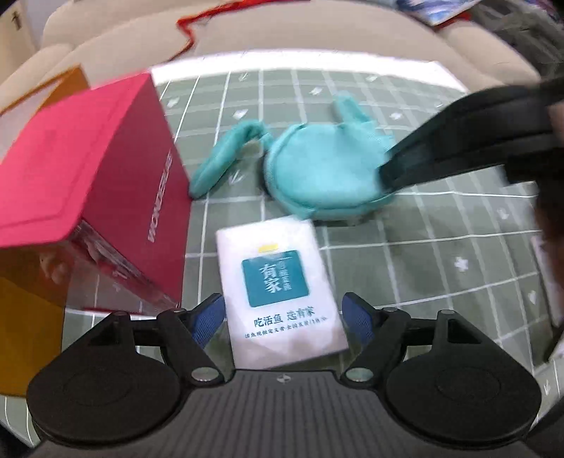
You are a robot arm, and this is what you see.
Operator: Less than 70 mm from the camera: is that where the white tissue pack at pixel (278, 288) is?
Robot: No.
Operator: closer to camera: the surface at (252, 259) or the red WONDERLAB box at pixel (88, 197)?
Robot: The red WONDERLAB box at pixel (88, 197).
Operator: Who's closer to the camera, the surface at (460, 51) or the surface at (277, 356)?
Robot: The surface at (277, 356).
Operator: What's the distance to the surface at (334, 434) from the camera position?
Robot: 39 mm.
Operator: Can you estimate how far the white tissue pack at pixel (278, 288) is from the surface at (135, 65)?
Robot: 550 mm.
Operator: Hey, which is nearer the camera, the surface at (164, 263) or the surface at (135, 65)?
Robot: The surface at (164, 263).
